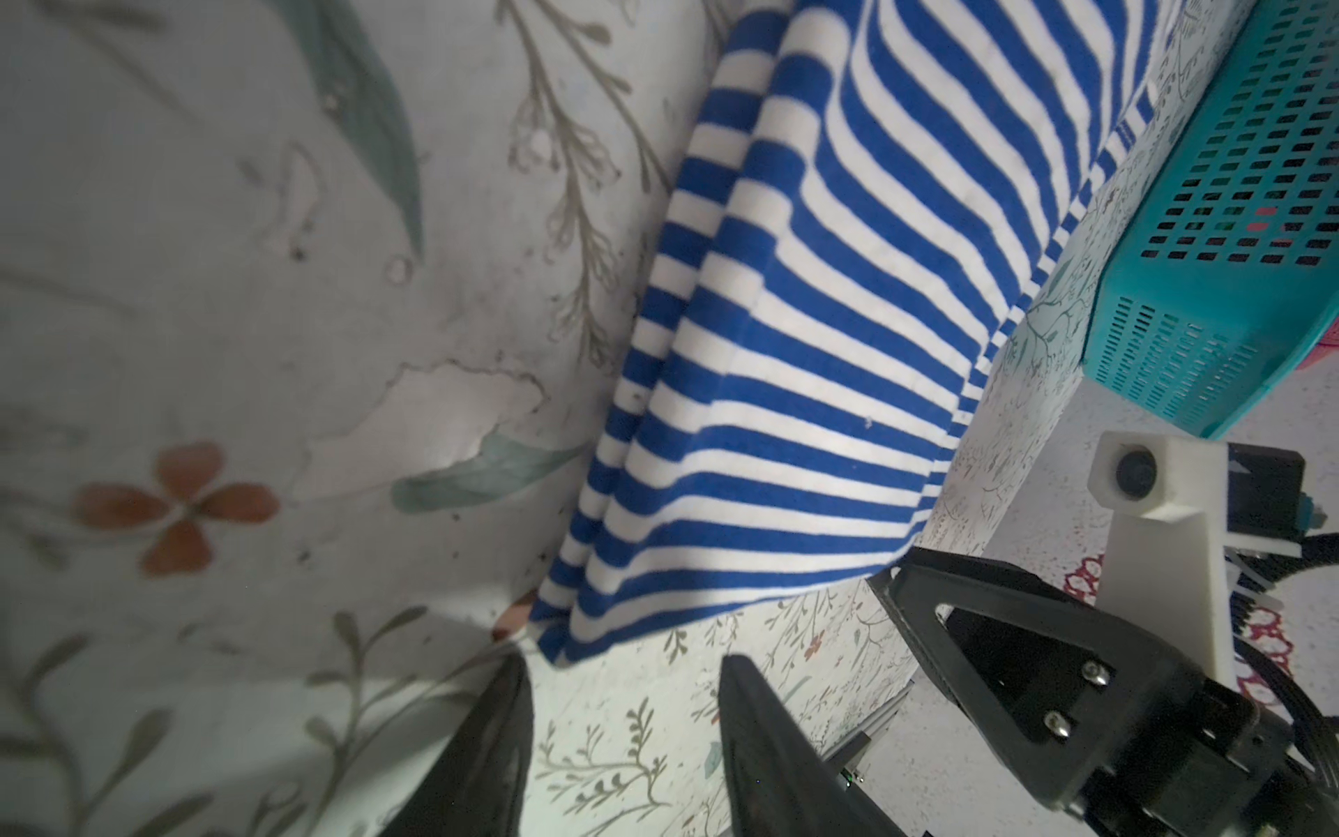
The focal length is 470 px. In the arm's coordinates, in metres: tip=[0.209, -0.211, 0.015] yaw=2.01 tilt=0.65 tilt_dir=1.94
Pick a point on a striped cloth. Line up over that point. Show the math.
Striped cloth: at (909, 141)
Spot straight below the gripper: (592, 637)
Offset right in the image ≈ 0.060 m
Offset up in the image ≈ 0.090 m
Image right, in the arm's axes = (cos(yaw), sin(yaw)) = (cos(2.01), sin(2.01)) = (-0.425, 0.905)
Image up, in the arm's axes = (-sin(yaw), cos(yaw)) = (-0.905, -0.425)
Move = offset right * image right + offset up * image up = 0.060 * (-0.425, 0.905) + 0.090 * (-0.905, -0.425) = (-0.107, 0.016) m
Target = tip + move = (0.209, -0.211) + (-0.107, 0.016) = (0.102, -0.195) m
Length of the move = sqrt((-0.107)^2 + 0.016^2) = 0.108 m
Lined up to begin with (within 0.02 m)? 0.108 >= 0.02, so no
